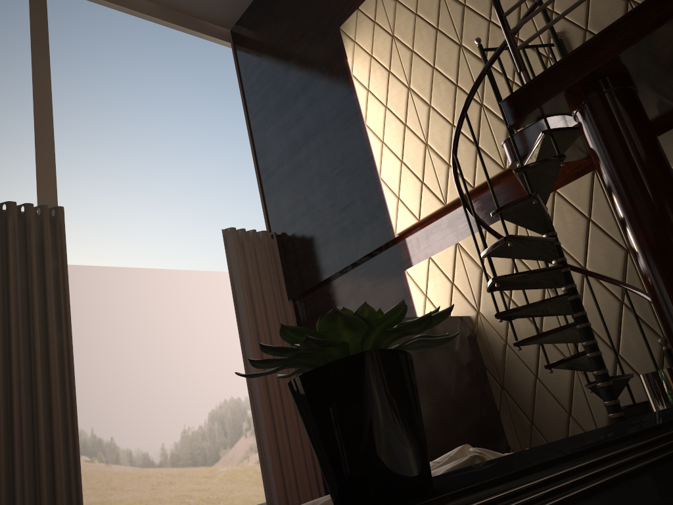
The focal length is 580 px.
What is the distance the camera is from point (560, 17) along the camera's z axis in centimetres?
305

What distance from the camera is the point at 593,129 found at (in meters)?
2.95

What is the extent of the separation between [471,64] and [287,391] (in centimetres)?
360

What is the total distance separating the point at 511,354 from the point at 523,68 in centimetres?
208

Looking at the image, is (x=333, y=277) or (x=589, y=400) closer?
(x=589, y=400)

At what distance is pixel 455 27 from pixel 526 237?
7.86 ft

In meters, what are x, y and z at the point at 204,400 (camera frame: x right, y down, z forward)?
(-1.40, 1.55, 6.14)

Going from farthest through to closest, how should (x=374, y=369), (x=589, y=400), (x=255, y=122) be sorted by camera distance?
(x=255, y=122)
(x=589, y=400)
(x=374, y=369)

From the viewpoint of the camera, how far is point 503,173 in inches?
176

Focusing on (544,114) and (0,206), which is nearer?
(544,114)

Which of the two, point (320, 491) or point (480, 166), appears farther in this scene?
point (320, 491)

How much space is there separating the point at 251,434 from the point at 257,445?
0.73 m

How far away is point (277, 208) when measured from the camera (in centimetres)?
672

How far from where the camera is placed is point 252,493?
607cm

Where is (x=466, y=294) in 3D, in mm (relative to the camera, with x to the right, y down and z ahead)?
(1031, 335, 4608)

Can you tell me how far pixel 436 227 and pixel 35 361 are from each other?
11.2 ft

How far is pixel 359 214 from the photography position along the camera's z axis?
565 centimetres

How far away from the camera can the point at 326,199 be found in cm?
605

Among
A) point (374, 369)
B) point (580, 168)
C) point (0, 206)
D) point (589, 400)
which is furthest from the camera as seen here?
point (0, 206)

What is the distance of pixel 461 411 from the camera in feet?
13.3

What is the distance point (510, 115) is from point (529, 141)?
0.44m

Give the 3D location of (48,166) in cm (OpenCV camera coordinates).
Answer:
(-267, -80, 541)

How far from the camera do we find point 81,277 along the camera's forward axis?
5.84m
